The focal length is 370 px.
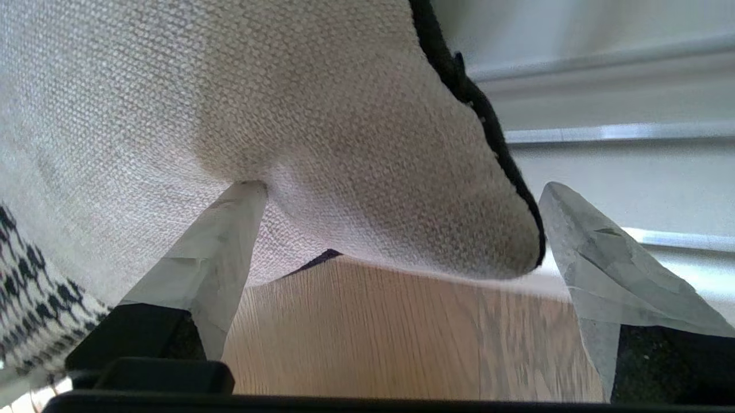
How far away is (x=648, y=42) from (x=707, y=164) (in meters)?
0.048

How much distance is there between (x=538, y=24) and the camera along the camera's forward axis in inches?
5.76

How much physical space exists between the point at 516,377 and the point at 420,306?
0.083m

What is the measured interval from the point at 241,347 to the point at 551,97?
43.9 cm

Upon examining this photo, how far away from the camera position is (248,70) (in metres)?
0.106

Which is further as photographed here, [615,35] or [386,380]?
[386,380]

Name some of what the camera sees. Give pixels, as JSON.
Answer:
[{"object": "cushion", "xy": [287, 102]}]

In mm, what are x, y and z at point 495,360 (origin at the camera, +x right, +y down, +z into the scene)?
(90, 109, 267)

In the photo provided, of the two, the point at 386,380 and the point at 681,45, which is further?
the point at 386,380

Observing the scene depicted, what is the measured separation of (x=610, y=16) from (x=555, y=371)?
212 mm

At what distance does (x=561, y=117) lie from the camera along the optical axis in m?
0.152

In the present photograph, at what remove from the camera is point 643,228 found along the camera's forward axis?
0.144 meters

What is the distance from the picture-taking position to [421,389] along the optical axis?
0.312m

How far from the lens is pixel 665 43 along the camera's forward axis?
5.07 inches

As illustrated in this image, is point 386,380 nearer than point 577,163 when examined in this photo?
No

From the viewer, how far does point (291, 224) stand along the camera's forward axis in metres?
0.135

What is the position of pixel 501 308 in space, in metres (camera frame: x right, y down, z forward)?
(0.090, 0.069, 0.256)

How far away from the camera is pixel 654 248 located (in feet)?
0.473
